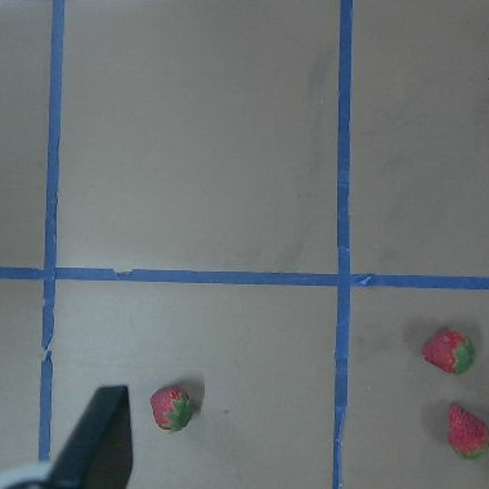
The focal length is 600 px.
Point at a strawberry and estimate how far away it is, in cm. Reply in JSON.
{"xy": [448, 350], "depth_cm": 45.2}
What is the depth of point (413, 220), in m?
0.481
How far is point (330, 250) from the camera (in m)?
0.485
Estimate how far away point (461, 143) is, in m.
0.480
